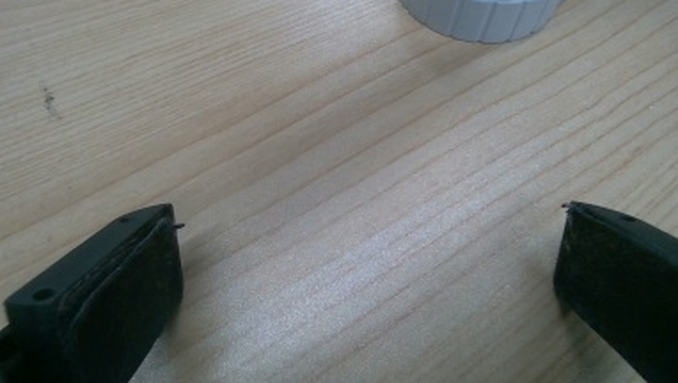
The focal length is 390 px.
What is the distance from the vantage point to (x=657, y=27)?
138mm

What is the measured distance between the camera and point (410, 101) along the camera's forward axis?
0.395 feet

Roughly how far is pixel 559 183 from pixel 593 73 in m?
0.046

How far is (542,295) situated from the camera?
0.094 meters

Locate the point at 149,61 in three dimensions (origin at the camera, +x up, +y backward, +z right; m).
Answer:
(0.044, -0.126, -0.063)

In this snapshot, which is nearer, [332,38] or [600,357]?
[600,357]

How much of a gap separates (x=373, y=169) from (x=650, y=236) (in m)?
0.062

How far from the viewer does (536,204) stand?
105mm

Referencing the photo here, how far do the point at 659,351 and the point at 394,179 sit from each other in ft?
0.211

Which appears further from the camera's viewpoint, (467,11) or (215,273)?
(467,11)

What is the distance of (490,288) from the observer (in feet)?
0.310

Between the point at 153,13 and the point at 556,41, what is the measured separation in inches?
5.58

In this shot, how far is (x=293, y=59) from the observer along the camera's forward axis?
0.127m

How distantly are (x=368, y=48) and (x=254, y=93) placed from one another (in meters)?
0.041

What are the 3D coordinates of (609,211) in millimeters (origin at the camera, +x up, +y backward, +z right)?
(-4, -77, 54)

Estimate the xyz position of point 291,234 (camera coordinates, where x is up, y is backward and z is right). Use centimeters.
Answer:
(-1.1, -10.0, -1.2)

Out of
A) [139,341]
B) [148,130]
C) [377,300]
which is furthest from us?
[148,130]

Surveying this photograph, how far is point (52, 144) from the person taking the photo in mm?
111

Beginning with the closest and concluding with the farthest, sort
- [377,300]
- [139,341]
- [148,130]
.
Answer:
1. [139,341]
2. [377,300]
3. [148,130]

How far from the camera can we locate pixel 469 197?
0.347ft

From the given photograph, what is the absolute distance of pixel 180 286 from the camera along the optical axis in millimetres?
89

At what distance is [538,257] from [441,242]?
0.025 metres
